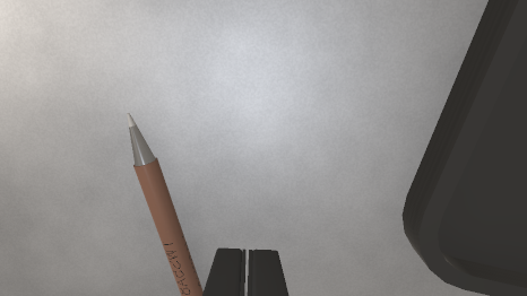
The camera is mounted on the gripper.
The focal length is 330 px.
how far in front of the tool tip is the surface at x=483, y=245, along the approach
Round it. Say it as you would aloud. Two centimetres
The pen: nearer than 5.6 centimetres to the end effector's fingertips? Yes
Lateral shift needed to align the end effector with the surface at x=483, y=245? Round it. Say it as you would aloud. Right nine centimetres
